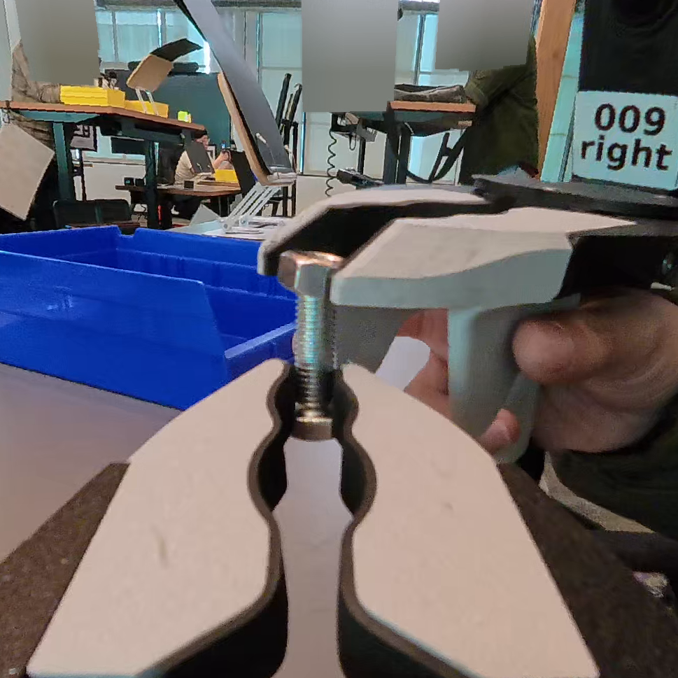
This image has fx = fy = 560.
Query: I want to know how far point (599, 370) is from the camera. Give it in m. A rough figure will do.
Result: 0.17
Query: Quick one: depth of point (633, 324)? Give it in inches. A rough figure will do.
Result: 7
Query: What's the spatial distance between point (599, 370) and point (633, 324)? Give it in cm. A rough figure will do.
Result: 2
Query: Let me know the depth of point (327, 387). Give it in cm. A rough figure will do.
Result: 13
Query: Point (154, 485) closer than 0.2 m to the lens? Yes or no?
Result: Yes.
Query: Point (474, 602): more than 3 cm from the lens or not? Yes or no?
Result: Yes.
